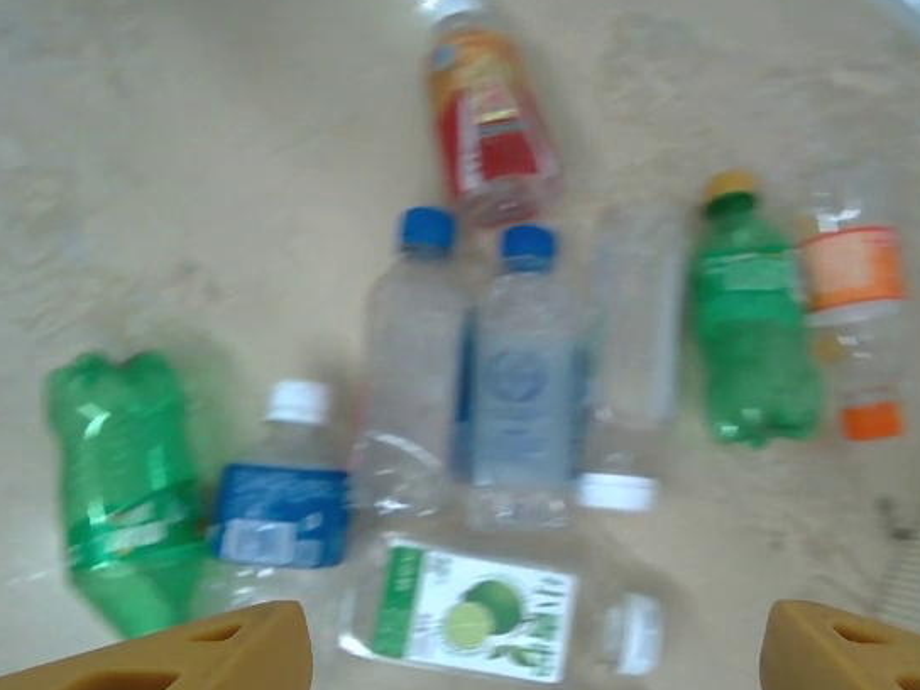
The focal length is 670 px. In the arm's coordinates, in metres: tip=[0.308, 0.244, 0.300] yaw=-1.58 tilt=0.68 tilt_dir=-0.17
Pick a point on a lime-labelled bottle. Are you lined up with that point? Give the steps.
Lime-labelled bottle: at (486, 607)
Where the gripper would land if lowered straight down: (476, 558)
Offset right in the picture ~ 0.005 m
Offset up in the picture ~ -0.023 m
Picture right, in the arm's axes = (cos(yaw), sin(yaw)) = (cos(-1.58), sin(-1.58)) = (-0.009, -1.000)
Picture up, in the arm's axes = (-sin(yaw), cos(yaw)) = (1.000, -0.009)
Move = offset right * picture right + offset up * picture up = 0.005 * (-0.009, -1.000) + (-0.023) * (1.000, -0.009) = (-0.023, -0.005) m
Target = tip + move = (0.308, 0.244) + (-0.023, -0.005) = (0.285, 0.239) m
Length of the move = sqrt((-0.023)**2 + (-0.005)**2) = 0.024 m
Lined up (within 0.02 m)? 0.024 >= 0.02, so no
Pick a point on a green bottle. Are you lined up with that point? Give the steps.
Green bottle: at (122, 481)
Where the gripper would land if lowered straight down: (476, 558)
Offset right in the picture ~ -0.165 m
Offset up in the picture ~ 0.035 m
Picture right, in the arm's axes = (cos(yaw), sin(yaw)) = (cos(-1.58), sin(-1.58)) = (-0.009, -1.000)
Picture up, in the arm's axes = (-sin(yaw), cos(yaw)) = (1.000, -0.009)
Move = offset right * picture right + offset up * picture up = -0.165 * (-0.009, -1.000) + 0.035 * (1.000, -0.009) = (0.036, 0.165) m
Target = tip + move = (0.308, 0.244) + (0.036, 0.165) = (0.344, 0.409) m
Length of the move = sqrt(0.036**2 + 0.165**2) = 0.169 m
Lined up (within 0.02 m)? 0.169 >= 0.02, so no
